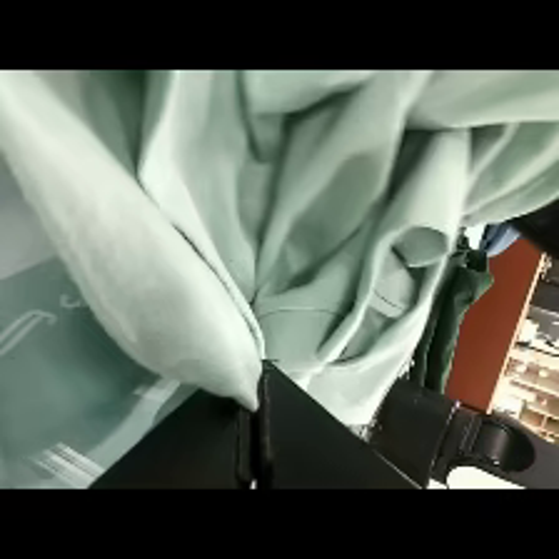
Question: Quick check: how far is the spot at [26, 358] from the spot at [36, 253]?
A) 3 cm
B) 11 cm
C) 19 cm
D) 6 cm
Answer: A

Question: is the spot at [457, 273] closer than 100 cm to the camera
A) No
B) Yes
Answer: B

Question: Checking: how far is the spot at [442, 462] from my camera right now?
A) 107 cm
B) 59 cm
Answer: B

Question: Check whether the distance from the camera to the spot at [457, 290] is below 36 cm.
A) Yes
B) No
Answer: B

